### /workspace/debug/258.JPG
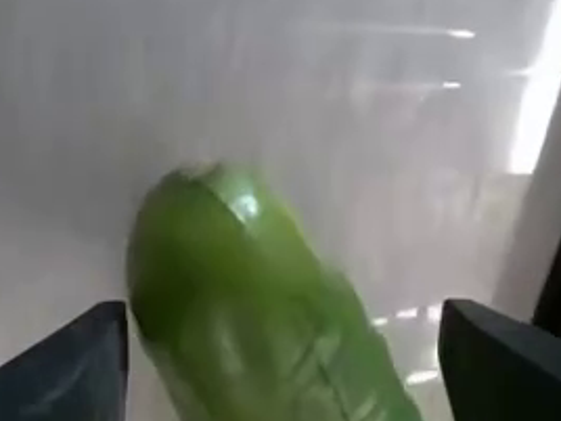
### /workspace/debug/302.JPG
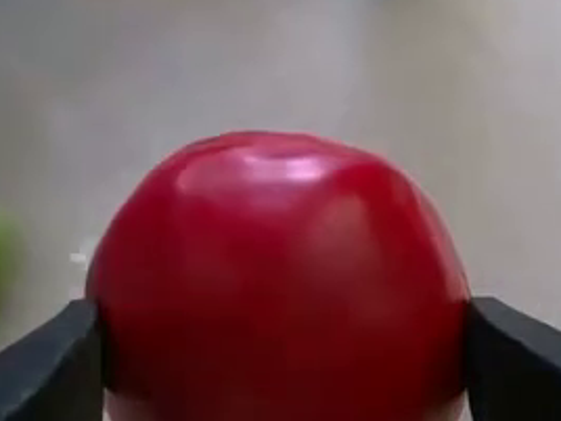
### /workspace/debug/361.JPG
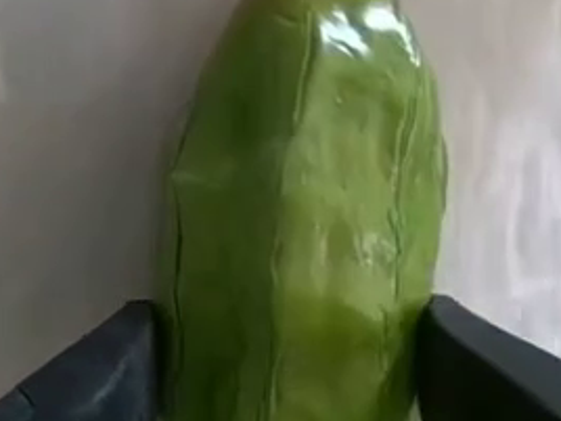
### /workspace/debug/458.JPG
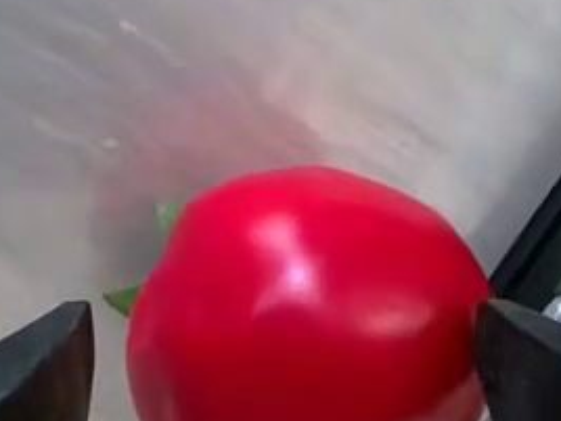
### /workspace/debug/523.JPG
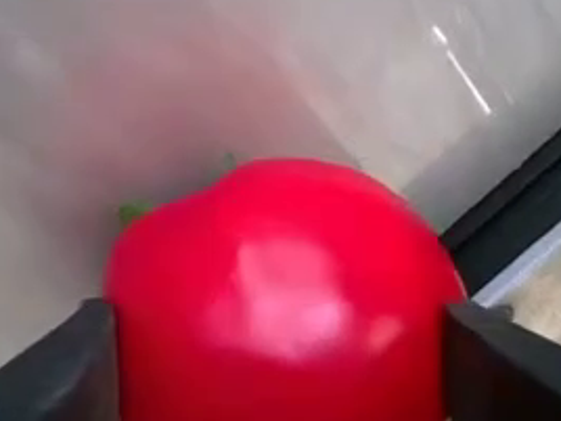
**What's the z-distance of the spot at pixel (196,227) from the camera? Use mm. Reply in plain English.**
The depth is 106 millimetres.

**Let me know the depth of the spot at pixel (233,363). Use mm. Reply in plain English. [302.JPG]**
About 95 millimetres.

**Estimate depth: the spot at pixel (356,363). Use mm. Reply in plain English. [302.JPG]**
Maybe 96 millimetres.

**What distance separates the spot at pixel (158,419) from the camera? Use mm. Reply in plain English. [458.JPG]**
The camera is 121 millimetres from the spot at pixel (158,419).

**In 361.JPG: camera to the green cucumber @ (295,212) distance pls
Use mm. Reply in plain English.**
About 87 millimetres.

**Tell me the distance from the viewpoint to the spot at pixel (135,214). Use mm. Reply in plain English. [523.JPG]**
Close to 139 millimetres.

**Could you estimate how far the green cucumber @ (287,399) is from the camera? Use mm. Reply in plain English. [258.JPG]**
The camera is 113 millimetres from the green cucumber @ (287,399).

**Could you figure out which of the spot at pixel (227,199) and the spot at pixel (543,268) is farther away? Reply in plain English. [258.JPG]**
I think the spot at pixel (543,268).

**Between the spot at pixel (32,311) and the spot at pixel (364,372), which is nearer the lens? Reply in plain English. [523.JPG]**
Going with the spot at pixel (364,372).

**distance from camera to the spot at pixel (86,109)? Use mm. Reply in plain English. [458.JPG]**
141 millimetres or so.

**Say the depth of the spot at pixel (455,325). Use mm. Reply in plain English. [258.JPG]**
It's roughly 102 millimetres from the lens.

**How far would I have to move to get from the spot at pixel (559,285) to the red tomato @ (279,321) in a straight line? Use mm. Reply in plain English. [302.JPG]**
roughly 142 millimetres

